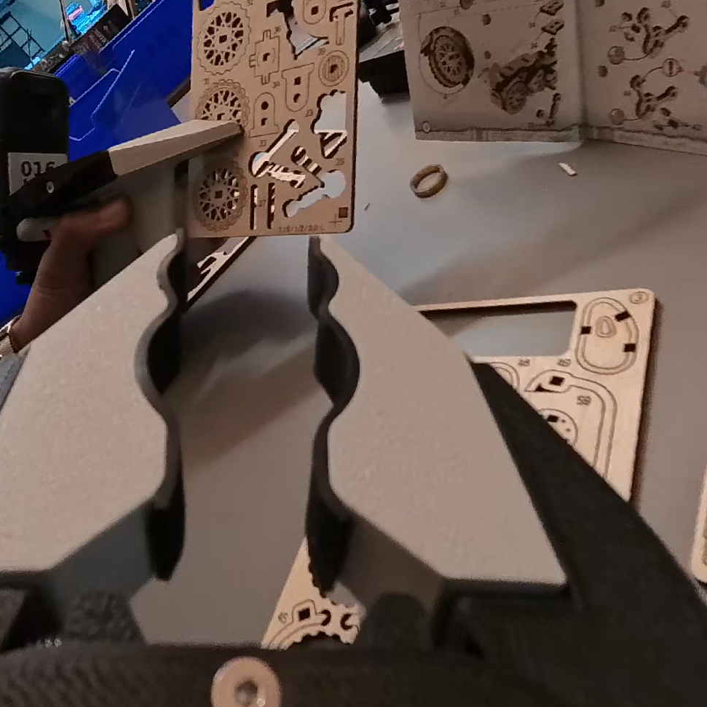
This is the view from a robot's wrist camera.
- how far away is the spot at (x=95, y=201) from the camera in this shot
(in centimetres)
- approx. 27.6 centimetres
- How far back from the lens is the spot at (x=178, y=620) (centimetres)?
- approx. 21.2 centimetres
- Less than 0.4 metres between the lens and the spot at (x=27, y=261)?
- yes
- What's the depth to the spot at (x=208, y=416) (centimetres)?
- approx. 27.8 centimetres
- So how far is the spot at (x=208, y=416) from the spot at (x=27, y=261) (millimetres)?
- approx. 163 millimetres
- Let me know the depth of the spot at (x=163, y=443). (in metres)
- approx. 0.076 metres
